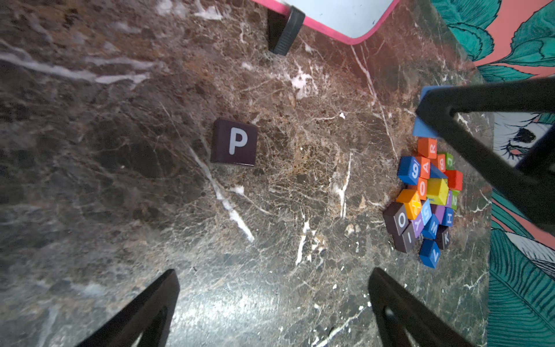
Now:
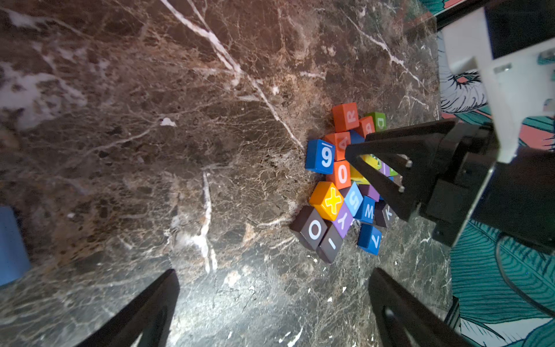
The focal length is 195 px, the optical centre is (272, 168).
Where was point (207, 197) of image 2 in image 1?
[349, 168]
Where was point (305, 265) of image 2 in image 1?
[386, 248]
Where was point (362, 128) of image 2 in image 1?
[437, 160]
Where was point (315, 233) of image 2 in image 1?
[401, 223]
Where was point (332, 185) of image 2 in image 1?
[417, 192]
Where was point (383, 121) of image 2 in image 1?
[451, 161]
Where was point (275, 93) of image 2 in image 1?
[389, 117]
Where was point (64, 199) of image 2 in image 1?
[301, 139]
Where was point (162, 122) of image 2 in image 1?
[340, 114]
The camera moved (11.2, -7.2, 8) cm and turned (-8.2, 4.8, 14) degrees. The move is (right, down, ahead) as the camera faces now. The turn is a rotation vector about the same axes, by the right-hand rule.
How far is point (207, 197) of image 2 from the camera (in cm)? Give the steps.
In image 1: (349, 168)
Lens distortion: small
Without the rotation = (349, 168) rotated by (8.2, -4.8, -14) degrees = (326, 124)
Parallax in x = 326 - 207 = 119 px
Pixels from centre = 326 - 272 = 54 px
Depth = (focal length * move right - pixels from centre * move ahead) / parallax = (195 * 11.2 - 54 * 8) / 119 = (2184 - 432) / 119 = 1752 / 119 = 14.7 cm
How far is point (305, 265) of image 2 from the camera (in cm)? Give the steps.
In image 1: (386, 248)
Lens distortion: small, but non-square pixels can throw off triangulation
Depth by eye ≈ 20.8 cm
